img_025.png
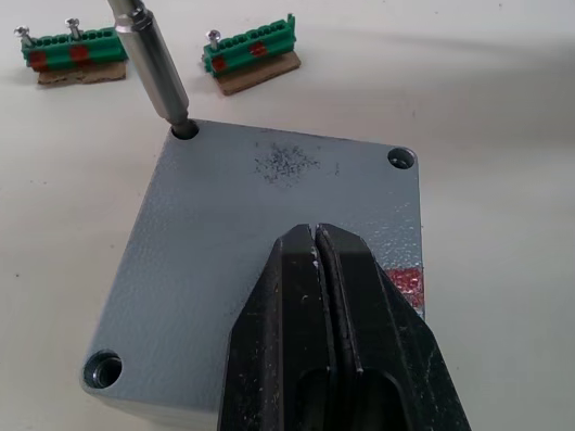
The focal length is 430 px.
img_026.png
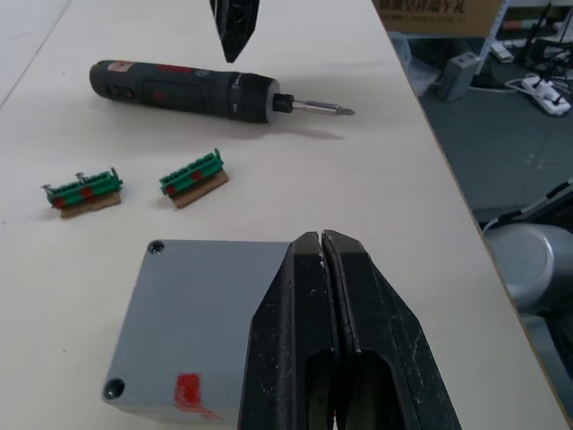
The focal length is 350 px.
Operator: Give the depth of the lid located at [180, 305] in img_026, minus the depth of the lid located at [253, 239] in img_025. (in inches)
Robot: 2 inches.
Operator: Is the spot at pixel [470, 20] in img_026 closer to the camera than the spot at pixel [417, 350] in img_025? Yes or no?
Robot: No.
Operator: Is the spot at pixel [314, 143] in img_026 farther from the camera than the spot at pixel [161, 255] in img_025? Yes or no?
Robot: Yes.
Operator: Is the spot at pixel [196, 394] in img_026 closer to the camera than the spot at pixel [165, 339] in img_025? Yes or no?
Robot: No.
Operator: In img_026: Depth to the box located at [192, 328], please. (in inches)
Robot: Around 6 inches.
